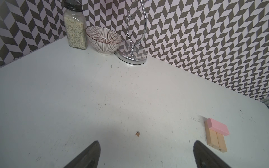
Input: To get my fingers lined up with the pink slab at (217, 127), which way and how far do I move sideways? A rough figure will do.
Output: 22 cm right, roughly.
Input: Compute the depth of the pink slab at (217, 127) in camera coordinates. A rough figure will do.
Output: The depth is 28 cm.
